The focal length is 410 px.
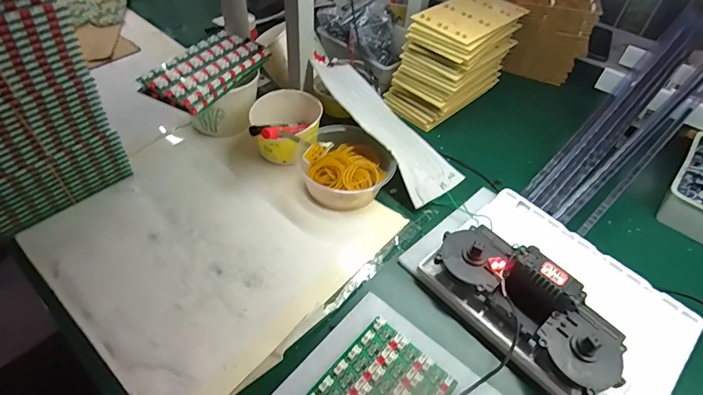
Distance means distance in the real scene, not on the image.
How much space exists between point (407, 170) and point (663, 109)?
440 millimetres

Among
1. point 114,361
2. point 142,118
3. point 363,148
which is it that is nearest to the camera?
point 114,361

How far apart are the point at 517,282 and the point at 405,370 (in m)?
0.162

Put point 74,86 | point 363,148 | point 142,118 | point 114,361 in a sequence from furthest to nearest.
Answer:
point 142,118 → point 363,148 → point 74,86 → point 114,361

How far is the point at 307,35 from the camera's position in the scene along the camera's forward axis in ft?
2.000

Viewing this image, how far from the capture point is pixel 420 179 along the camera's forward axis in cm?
60.6

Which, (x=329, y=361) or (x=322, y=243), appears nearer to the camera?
(x=329, y=361)

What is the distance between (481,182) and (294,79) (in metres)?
0.341

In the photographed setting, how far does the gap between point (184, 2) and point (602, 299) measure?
127.1cm

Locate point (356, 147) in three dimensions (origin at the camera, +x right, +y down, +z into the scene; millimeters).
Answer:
(8, -78, 636)

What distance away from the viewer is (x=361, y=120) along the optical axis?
2.054ft

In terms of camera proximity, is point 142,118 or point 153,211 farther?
point 142,118

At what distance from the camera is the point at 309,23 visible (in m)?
0.599

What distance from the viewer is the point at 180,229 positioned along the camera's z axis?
54.7cm

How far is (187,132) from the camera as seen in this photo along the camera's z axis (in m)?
0.683

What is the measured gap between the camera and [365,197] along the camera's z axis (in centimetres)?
58.0

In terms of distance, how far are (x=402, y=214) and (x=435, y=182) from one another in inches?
2.98

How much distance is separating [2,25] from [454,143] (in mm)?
618

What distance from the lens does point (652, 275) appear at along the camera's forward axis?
22.44 inches

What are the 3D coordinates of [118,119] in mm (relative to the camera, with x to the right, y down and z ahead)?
(-408, -137, 717)

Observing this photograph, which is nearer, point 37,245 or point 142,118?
point 37,245

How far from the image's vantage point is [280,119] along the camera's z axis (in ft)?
2.109

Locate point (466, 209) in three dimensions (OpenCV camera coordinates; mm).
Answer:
(165, 18, 583)
